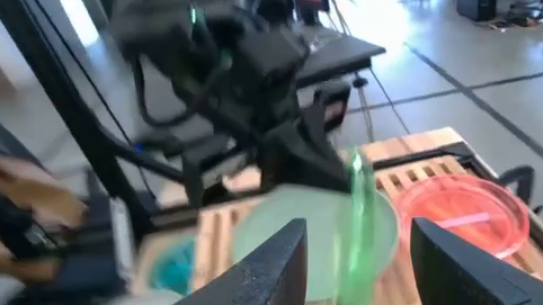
the large mint-green plate near column 294, row 202 depth value (mm): 497
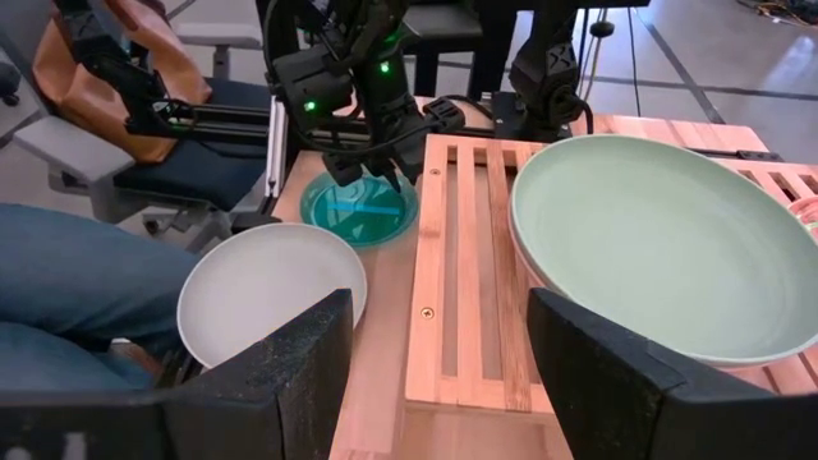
the large mint-green plate near column 652, row 234 depth value (mm): 286
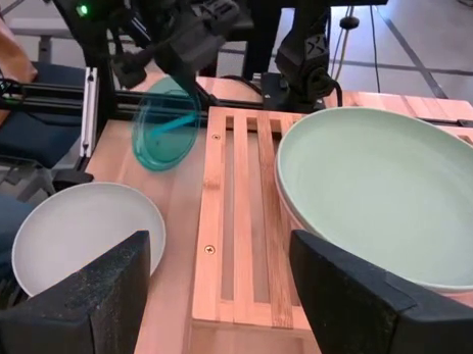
the large mint-green plate near column 389, row 187 depth value (mm): 285
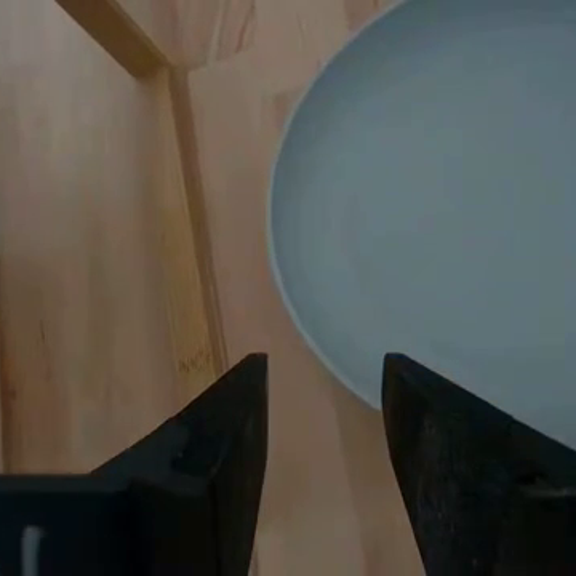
the whitish plate near column 533, row 200 depth value (mm): 217
